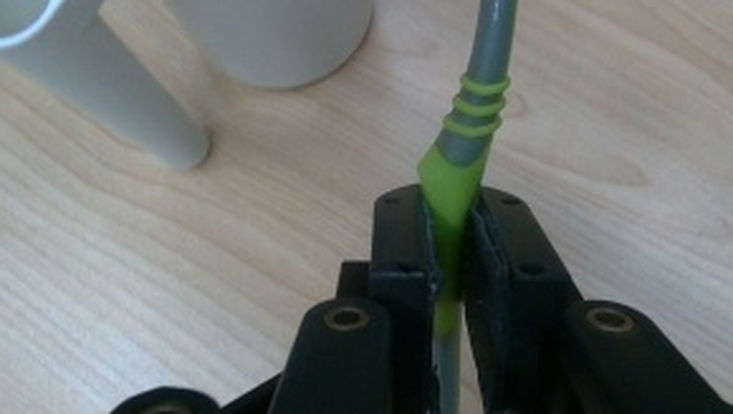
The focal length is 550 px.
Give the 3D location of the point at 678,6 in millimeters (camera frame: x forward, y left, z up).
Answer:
(209, -122, 79)

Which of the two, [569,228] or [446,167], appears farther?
[569,228]

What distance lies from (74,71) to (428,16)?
5.28 inches

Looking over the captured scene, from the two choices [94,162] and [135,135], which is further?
[94,162]

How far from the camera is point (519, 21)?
0.694 ft

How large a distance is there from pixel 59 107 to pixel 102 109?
8.5cm

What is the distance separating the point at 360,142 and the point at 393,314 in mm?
130

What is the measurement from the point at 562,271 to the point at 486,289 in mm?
13

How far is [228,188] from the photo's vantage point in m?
0.202

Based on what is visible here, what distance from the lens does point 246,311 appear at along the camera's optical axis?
190mm

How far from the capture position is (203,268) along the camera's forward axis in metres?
0.195

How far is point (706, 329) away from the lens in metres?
0.179

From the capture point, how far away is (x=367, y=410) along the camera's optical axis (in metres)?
0.057

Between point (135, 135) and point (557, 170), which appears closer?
point (135, 135)

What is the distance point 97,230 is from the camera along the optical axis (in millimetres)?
201

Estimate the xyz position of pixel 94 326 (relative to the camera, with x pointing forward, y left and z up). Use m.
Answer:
(0.192, 0.094, -0.042)

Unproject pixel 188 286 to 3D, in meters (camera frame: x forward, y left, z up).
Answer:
(0.194, 0.062, -0.028)

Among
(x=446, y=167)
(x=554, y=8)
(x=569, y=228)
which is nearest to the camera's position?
(x=446, y=167)

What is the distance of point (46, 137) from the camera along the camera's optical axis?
21.1 centimetres

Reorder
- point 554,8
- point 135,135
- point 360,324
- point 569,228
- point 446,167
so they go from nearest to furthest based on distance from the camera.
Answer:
1. point 360,324
2. point 446,167
3. point 135,135
4. point 569,228
5. point 554,8

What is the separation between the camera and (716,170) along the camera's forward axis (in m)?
0.192

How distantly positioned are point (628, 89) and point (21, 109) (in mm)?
231

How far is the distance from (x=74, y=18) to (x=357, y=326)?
0.090 metres
